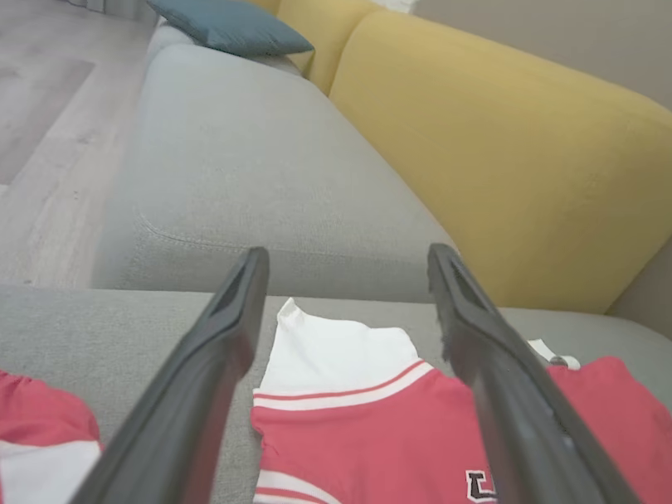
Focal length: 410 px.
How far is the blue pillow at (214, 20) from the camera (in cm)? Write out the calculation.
Physical size ≈ 62.7 cm
Opposite edges: (149, 4), (312, 46)
Size in the image = √((312 - 149)² + (46 - 4)²) = 168 px
Depth = focal length × physical size / size in the image = 410 × 62.7 / 168 = 153.0 cm
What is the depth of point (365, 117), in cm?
122.9
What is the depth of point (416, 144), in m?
0.965
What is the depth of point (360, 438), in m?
0.279
